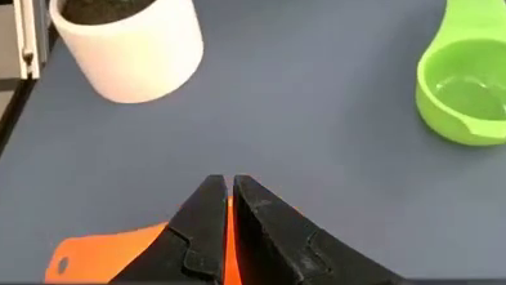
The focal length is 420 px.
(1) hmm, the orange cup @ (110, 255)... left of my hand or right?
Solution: left
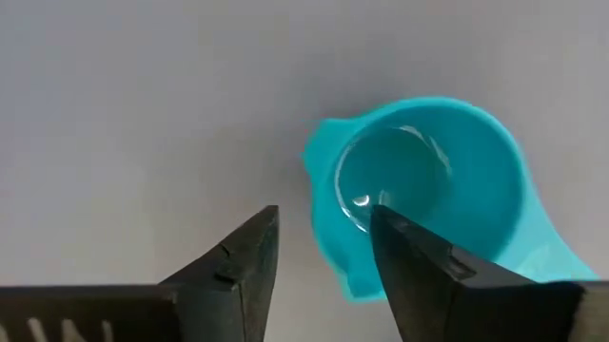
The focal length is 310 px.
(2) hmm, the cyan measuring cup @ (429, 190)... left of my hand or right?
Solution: right
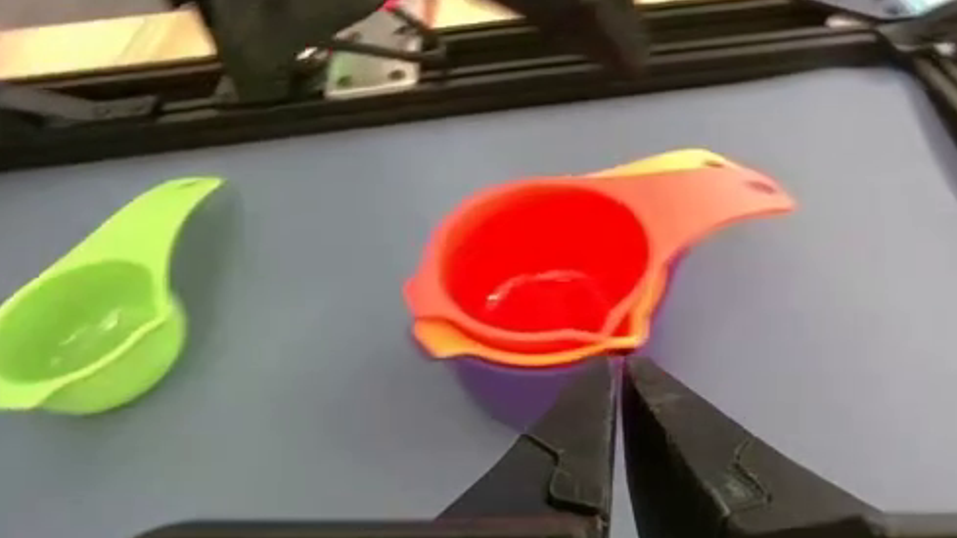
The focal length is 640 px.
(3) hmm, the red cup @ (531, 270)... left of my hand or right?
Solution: left
